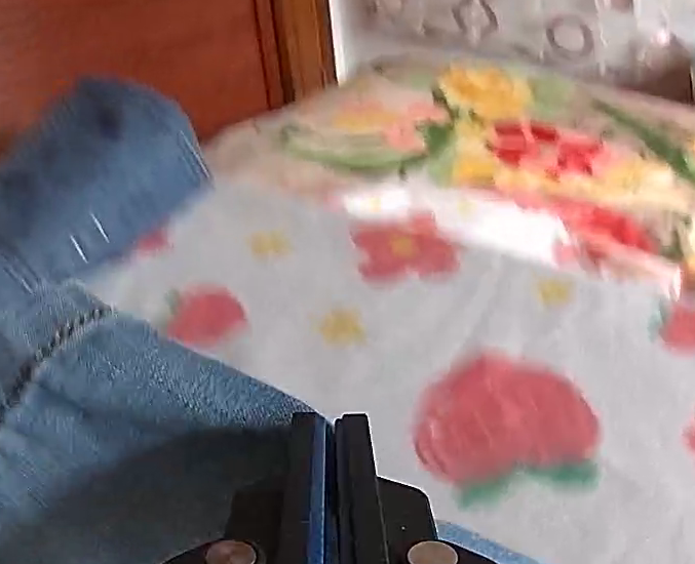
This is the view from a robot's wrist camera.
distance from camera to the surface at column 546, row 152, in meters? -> 1.055m
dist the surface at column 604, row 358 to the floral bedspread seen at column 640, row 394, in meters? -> 0.029m
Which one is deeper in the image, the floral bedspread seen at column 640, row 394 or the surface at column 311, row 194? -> The surface at column 311, row 194
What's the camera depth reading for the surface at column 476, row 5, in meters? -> 1.854m
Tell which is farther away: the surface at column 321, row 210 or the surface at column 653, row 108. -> The surface at column 653, row 108
